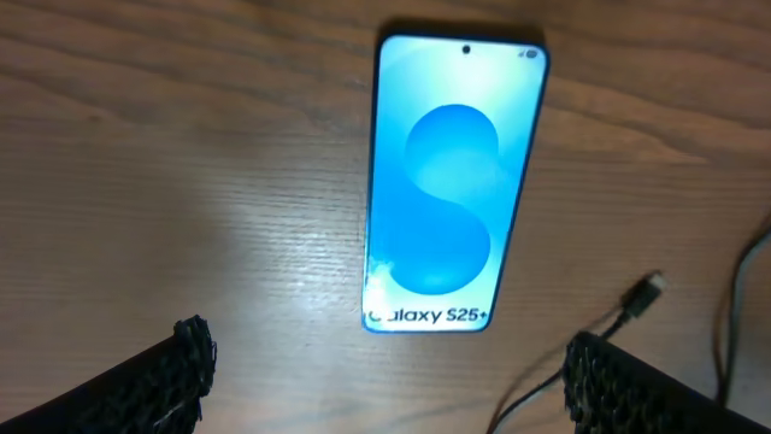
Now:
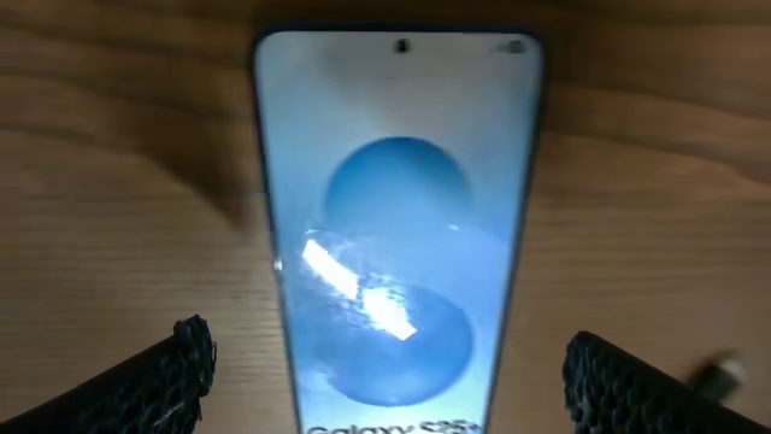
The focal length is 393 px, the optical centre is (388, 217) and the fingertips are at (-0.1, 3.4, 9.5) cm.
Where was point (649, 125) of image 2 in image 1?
[608, 108]
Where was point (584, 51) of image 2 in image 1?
[570, 58]
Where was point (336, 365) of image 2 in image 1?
[396, 262]
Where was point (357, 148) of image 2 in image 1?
[432, 110]
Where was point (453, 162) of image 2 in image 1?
[488, 123]
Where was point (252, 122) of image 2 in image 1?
[370, 91]
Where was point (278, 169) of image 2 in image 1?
[383, 122]
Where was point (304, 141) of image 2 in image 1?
[401, 104]
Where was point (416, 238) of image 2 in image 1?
[459, 172]
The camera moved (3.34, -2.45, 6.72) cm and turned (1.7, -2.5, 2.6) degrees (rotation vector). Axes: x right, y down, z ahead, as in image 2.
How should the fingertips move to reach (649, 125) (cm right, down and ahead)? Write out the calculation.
Match in image 1: (608, 108)
Lens distortion: small
With the camera's turn undone = (608, 108) rotated by (-1.7, 2.5, -2.6) degrees = (624, 107)
Shift in x = 624 - 649 = -25 px
Pixels from centre = 624 - 388 = 236 px
Depth = (focal length * move right - pixels from centre * move ahead) / shift = (393 * 3.34 - 236 * 6.72) / (-25) = (1312.62 - 1585.92) / (-25) = -273.3 / (-25) = 10.9 cm
Right of the camera ~ 7.4 cm
Down from the camera ~ -2.5 cm
Offset = (right, down, depth) - fingertips = (7.4, -2.5, 10.9) - (-0.1, 3.4, 9.5) = (7.5, -5.9, 1.4) cm
Between the fingers? no
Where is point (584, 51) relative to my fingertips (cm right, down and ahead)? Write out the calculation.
Match in image 1: (570, 58)
Lens distortion: small, but there's too little parallax to triangulate reliably
Depth ~ 10.7 cm
Right of the camera = (x - centre x) * depth / focal length = (584 - 388) * 10.7 / 393 = 5.3 cm
Down from the camera = (y - centre y) * depth / focal length = (51 - 217) * 10.7 / 393 = -4.5 cm
Offset = (right, down, depth) - fingertips = (5.3, -4.5, 10.7) - (-0.1, 3.4, 9.5) = (5.4, -7.9, 1.2) cm
Between the fingers? no
